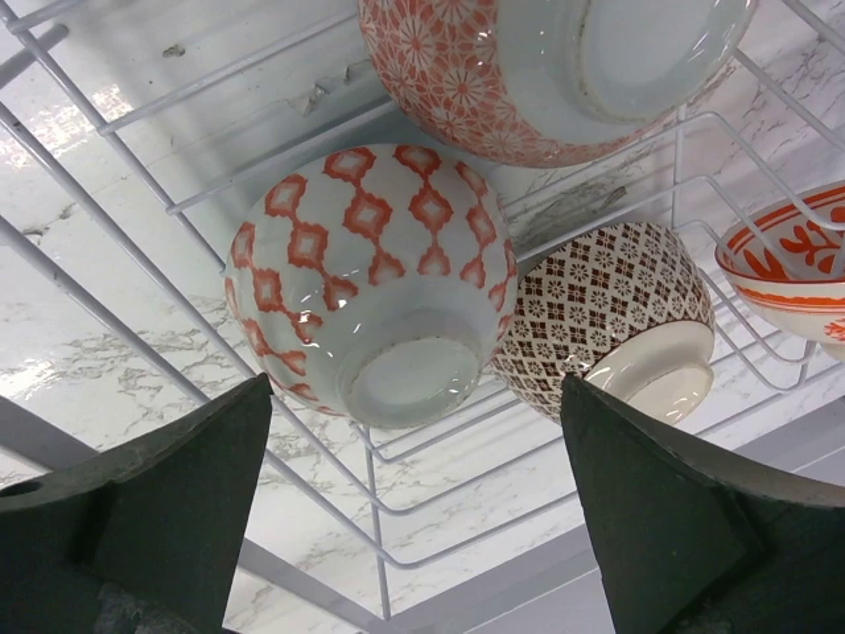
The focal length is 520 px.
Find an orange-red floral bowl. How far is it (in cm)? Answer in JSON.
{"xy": [522, 66], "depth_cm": 12.0}
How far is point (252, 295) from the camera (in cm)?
17.0
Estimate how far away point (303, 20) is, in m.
0.166
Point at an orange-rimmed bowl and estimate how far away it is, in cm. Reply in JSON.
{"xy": [792, 258], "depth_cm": 25.8}
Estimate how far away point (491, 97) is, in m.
0.128
